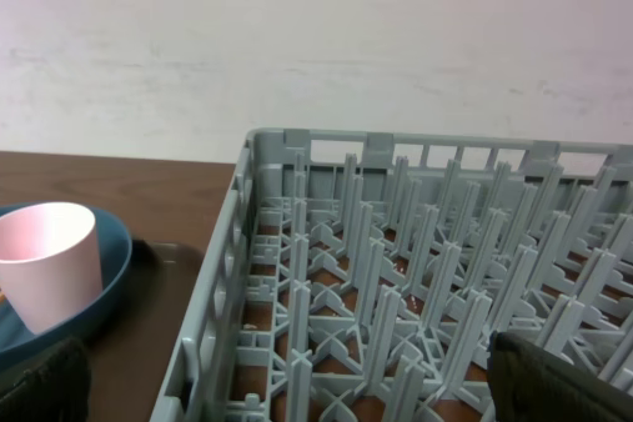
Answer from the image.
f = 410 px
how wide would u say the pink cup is Roughly 73 mm.
